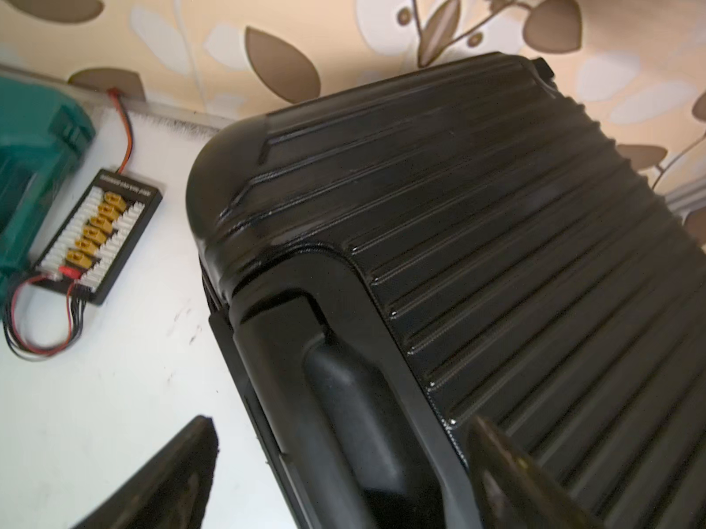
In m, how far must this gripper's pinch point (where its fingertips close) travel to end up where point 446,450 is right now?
0.08

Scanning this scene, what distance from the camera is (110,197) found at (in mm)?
320

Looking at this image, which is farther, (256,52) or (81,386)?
(256,52)

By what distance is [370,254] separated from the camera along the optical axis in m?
0.17

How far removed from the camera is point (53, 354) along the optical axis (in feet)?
0.91

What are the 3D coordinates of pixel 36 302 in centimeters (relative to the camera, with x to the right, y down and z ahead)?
(-32.4, 3.6, 28.7)

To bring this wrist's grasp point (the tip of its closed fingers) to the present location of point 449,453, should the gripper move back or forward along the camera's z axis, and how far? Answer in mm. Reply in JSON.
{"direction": "forward", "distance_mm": 51}

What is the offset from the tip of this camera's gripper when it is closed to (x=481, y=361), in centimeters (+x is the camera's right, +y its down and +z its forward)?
(7.4, 0.0, 6.9)

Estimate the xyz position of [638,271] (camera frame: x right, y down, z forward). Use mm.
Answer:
(199, 4, 215)

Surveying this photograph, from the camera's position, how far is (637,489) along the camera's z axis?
16.6 cm

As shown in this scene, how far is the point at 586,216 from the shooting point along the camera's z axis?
0.722 feet

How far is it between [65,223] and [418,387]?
390mm

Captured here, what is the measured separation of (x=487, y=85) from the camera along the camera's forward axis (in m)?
0.25

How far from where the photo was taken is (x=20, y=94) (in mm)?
295

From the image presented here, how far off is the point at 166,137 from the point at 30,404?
1.019ft

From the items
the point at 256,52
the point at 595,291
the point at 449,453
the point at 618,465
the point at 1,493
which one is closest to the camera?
the point at 449,453

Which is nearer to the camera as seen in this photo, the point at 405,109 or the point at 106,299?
the point at 405,109

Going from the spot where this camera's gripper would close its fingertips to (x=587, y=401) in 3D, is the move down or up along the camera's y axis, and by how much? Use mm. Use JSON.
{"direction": "down", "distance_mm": 22}

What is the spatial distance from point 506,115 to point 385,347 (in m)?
0.20

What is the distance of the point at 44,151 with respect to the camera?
295mm

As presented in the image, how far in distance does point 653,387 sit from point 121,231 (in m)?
0.47

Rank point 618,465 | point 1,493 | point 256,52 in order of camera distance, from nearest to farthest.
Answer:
point 618,465 < point 1,493 < point 256,52

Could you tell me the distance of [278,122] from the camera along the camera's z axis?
0.18 metres

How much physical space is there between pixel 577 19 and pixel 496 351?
1.237 ft

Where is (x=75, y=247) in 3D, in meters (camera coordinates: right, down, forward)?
(-0.294, -0.017, 0.299)

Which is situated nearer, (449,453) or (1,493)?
(449,453)

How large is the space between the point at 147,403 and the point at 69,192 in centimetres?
24.7
